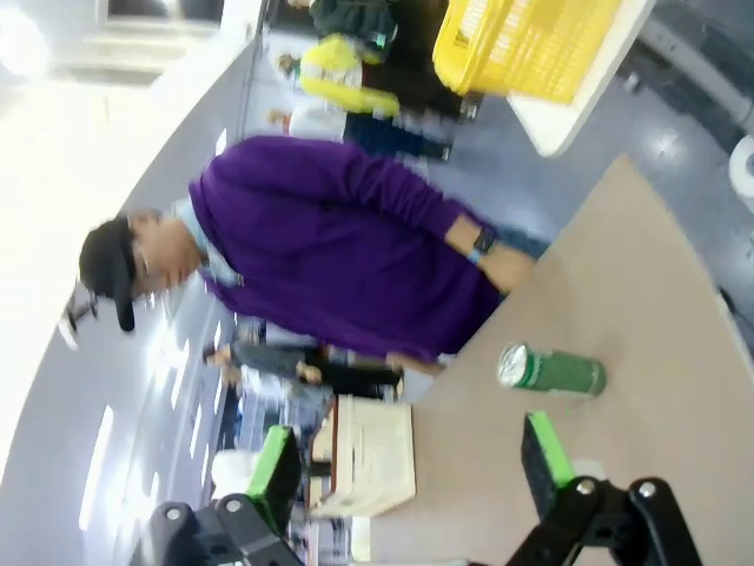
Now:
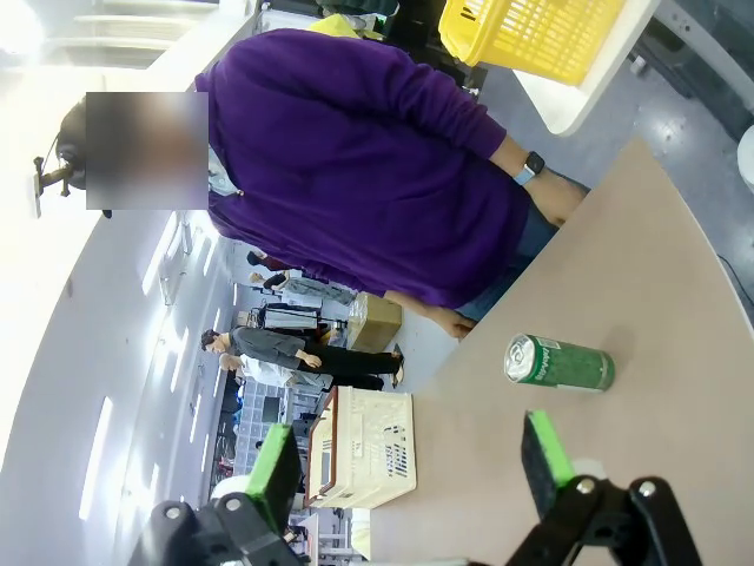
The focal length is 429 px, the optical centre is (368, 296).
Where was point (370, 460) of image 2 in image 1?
[370, 468]
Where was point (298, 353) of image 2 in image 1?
[299, 365]
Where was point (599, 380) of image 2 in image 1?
[590, 385]
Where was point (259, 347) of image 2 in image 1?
[260, 359]
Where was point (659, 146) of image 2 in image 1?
[652, 163]
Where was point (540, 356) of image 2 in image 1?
[532, 362]
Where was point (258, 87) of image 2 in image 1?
moved
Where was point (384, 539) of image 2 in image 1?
[385, 543]
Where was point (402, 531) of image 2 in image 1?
[401, 537]
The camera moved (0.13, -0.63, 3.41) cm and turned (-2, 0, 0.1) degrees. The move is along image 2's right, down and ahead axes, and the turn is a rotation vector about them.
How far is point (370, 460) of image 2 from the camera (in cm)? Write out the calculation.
Same point in image 1: (370, 468)
Lens distortion: too large to triangulate
Estimated depth: about 89.0 cm
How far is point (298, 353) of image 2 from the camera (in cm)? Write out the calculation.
Same point in image 1: (299, 365)
Lens distortion: small
Without the rotation = (299, 365) rotated by (2, 0, -0.1) degrees = (299, 350)
Parallax in y = 350 - 353 = -3 px, too small to triangulate
Estimated depth: about 345.7 cm
